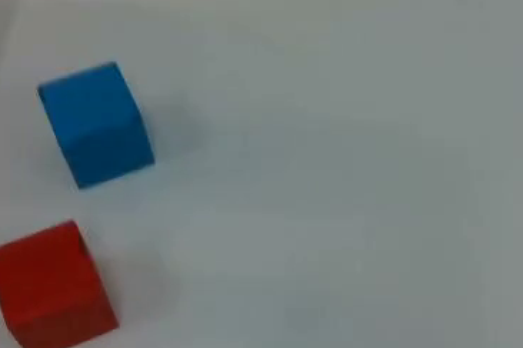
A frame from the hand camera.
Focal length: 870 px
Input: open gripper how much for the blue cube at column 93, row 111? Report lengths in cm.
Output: 4.9 cm.
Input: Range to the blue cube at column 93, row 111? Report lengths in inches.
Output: 20.2 in.
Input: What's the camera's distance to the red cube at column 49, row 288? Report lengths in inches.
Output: 17.8 in.
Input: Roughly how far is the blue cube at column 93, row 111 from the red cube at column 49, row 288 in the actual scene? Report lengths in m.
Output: 0.117 m.
